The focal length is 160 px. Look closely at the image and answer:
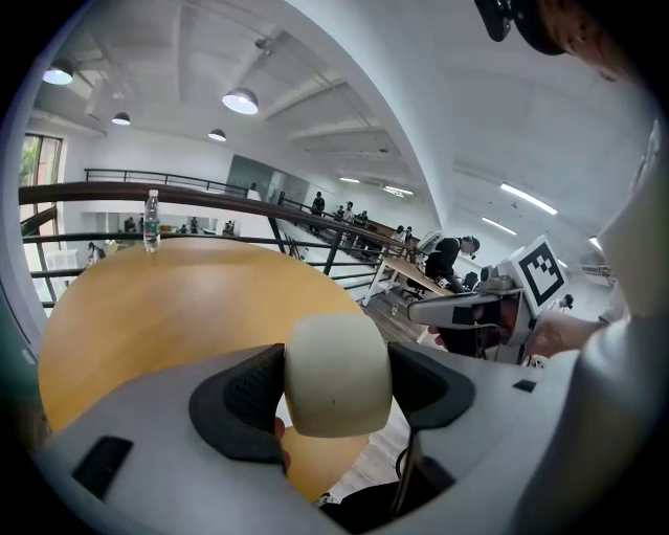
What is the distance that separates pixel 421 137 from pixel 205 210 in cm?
560.3

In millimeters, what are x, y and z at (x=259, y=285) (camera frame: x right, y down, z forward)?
(-258, 61, 510)

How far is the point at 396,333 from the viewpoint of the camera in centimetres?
185.4

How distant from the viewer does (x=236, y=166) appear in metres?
4.582

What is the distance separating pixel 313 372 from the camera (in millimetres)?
63

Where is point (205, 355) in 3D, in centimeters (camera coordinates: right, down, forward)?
(-24.5, 16.7, 22.9)

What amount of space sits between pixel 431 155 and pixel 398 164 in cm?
277.2

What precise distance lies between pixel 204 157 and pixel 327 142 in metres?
4.160

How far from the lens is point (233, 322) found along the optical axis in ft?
1.083

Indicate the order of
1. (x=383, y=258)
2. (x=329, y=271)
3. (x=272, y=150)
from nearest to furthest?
(x=329, y=271), (x=383, y=258), (x=272, y=150)

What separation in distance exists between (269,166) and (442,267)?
6725 millimetres

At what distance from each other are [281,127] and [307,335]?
267.30 inches

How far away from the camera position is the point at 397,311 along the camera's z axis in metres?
2.432

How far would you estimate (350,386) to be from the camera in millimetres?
62

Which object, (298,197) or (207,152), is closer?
(207,152)

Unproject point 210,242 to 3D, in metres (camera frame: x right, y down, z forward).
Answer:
(-0.595, -0.121, 0.646)

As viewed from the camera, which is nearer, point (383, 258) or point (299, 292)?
point (299, 292)

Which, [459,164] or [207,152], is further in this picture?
[207,152]

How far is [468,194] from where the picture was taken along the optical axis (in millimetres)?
3886

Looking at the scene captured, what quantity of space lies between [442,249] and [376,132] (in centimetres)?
350.8

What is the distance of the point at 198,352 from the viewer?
22.6cm

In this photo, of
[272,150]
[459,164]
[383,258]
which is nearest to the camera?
[383,258]

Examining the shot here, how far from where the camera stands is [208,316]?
310mm
